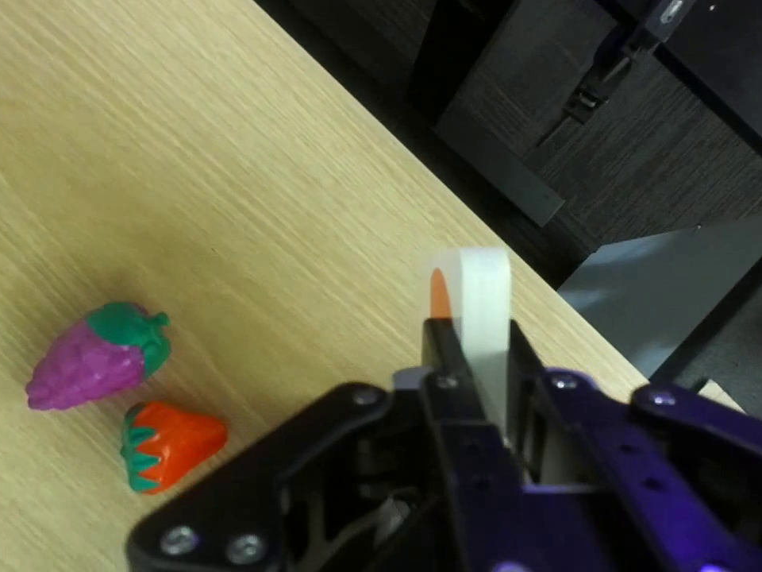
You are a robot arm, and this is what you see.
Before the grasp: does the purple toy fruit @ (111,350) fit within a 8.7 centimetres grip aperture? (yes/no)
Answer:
Yes.
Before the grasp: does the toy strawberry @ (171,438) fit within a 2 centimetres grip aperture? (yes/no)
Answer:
No.
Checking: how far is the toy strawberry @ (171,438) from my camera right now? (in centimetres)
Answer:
27.8 centimetres.
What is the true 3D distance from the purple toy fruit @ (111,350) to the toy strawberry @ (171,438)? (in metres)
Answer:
0.050 metres.
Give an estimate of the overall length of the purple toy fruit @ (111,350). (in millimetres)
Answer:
63 millimetres.
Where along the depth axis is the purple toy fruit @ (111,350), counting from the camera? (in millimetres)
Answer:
270 millimetres.
